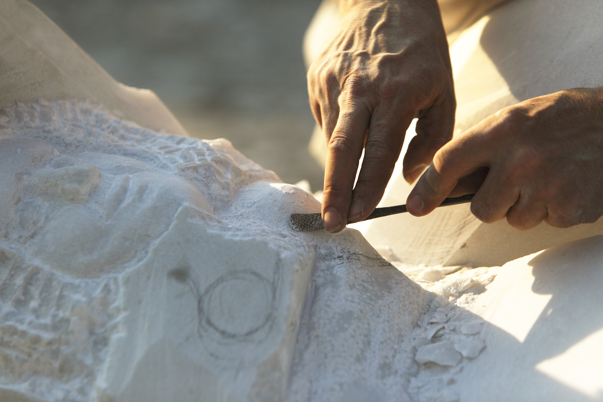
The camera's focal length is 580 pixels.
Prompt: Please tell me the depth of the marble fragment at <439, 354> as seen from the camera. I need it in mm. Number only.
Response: 396

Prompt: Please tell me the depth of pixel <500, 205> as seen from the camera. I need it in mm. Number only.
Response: 430

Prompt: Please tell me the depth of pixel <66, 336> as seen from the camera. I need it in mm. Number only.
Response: 372

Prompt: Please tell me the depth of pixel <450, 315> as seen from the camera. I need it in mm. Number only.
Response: 432

